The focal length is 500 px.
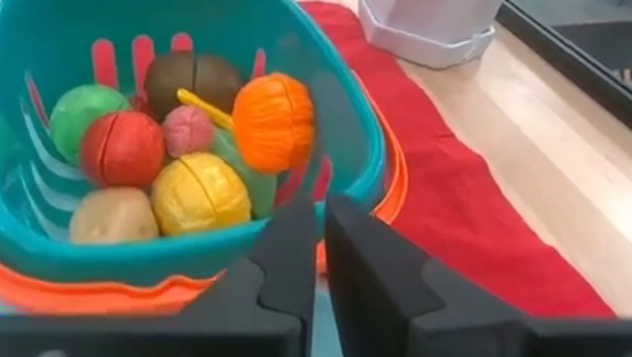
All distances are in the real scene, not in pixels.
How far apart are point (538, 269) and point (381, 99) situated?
16.9 cm

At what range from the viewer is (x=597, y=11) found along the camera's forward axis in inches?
122.05

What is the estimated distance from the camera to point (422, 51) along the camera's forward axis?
1.448 ft

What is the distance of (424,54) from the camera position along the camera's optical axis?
443 millimetres

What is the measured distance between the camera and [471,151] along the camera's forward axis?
0.360 metres

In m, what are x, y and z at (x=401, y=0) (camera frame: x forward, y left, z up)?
(0.420, -0.073, 0.153)

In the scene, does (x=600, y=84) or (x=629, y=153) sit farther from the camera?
(x=600, y=84)

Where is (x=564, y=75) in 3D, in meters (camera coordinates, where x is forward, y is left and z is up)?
(0.481, -0.235, 0.099)

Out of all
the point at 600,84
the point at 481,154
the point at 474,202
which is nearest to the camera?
the point at 474,202

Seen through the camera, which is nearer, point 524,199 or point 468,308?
point 468,308

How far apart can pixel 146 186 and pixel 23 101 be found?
87 millimetres

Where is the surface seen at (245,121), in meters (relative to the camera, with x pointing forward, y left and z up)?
(0.255, 0.037, 0.030)

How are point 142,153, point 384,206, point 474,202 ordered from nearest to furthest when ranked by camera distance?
point 384,206 → point 142,153 → point 474,202

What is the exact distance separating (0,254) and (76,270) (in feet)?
0.086

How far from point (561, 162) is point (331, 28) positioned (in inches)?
9.14

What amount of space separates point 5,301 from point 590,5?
3.683 metres

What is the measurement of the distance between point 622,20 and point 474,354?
3.650 metres

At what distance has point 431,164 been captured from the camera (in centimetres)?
34.7

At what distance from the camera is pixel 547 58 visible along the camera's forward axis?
49.6 cm

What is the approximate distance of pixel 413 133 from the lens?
37.1 centimetres

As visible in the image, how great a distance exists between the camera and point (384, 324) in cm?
7.4

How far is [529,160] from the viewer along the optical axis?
1.234 feet
